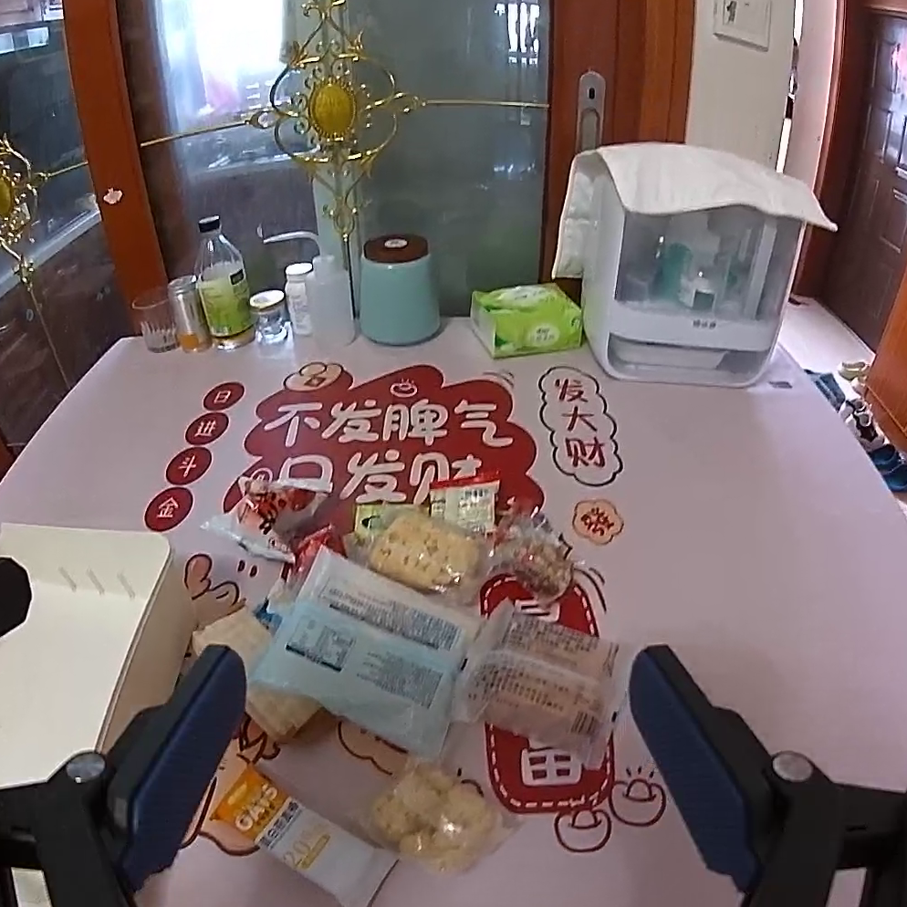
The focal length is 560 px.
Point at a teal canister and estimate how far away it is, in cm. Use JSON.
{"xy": [397, 272], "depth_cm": 67.8}
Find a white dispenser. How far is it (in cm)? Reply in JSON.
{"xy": [681, 243], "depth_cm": 55.8}
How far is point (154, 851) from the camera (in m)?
0.064
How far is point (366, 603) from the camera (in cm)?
41.6
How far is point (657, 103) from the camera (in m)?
0.563
